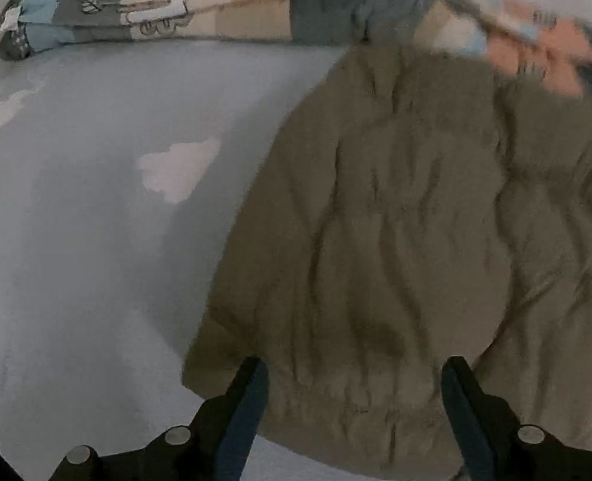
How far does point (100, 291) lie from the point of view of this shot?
23.2 centimetres
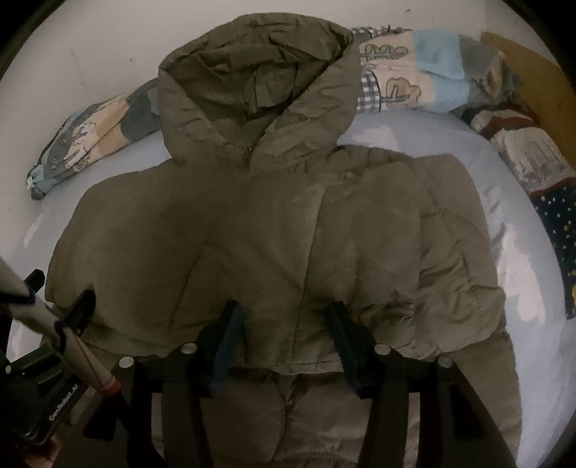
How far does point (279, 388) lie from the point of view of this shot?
11.1 centimetres
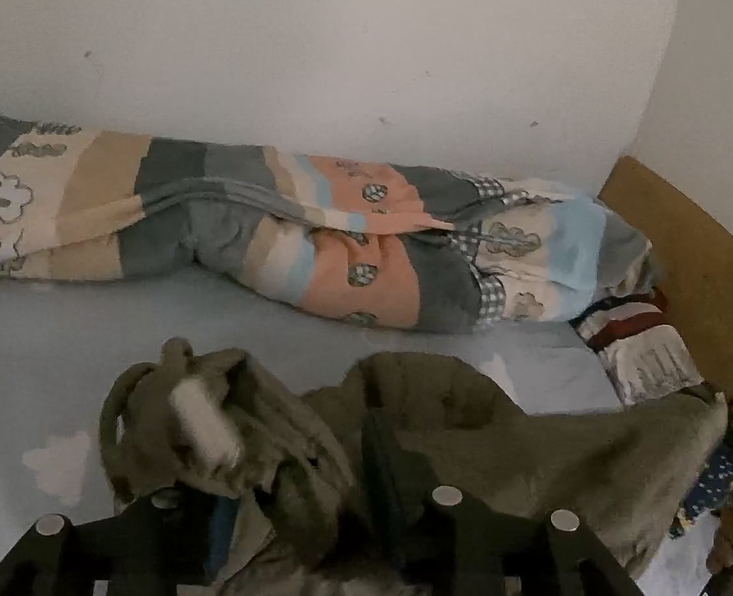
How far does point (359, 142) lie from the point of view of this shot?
94.5 centimetres
